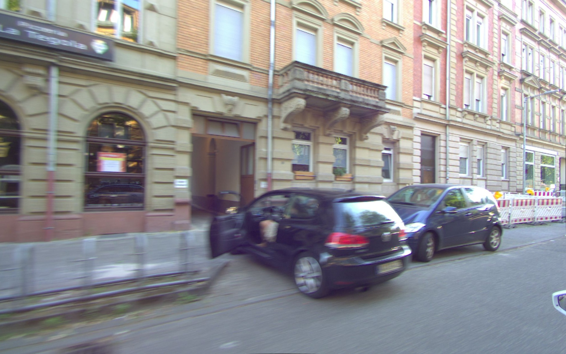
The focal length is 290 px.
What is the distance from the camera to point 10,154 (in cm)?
1105

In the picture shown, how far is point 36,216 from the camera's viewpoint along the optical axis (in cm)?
681

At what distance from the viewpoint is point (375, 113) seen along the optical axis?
1131 cm

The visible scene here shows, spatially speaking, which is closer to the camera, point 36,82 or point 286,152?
point 36,82

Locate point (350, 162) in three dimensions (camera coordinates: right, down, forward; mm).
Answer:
(2716, -687, 12076)

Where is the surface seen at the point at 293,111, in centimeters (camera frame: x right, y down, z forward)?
(28, -220, 986)

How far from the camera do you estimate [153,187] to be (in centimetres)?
816

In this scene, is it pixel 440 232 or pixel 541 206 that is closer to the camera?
pixel 440 232

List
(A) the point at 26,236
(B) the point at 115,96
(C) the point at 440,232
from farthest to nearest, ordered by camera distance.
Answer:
(B) the point at 115,96 → (A) the point at 26,236 → (C) the point at 440,232

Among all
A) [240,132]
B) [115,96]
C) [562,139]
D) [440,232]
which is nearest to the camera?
[440,232]

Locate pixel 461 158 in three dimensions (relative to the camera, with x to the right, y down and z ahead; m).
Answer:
(10.44, -1.18, 17.19)

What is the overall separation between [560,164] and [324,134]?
2694cm

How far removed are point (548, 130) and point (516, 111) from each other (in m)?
5.28

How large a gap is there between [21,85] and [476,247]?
1156 centimetres

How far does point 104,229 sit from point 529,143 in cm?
2666

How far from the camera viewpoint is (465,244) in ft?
24.7

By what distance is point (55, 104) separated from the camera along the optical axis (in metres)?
7.08

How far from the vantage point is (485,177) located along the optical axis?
1781cm

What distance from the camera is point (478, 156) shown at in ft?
58.5

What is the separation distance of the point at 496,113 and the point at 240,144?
57.2 ft

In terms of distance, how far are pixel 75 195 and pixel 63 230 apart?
2.80ft

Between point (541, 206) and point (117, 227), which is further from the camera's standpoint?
point (541, 206)

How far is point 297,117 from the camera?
10.5m
